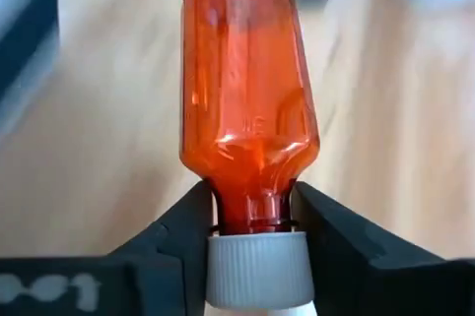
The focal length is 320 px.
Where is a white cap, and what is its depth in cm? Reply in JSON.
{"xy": [259, 268], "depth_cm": 7.9}
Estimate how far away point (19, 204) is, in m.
0.197
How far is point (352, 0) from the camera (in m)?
0.342
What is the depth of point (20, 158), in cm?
21.7
